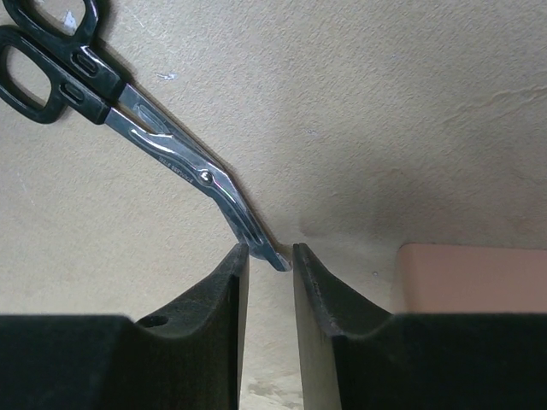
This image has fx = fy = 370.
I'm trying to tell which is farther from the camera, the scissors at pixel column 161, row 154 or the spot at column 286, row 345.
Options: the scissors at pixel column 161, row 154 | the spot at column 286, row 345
the spot at column 286, row 345
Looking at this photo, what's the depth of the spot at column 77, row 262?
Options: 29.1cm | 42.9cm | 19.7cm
19.7cm
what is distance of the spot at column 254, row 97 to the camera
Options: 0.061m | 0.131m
0.131m
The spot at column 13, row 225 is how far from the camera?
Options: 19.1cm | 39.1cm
19.1cm
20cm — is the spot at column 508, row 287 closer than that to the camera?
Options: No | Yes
Yes
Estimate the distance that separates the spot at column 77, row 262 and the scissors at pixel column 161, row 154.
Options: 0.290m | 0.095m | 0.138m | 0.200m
0.095m
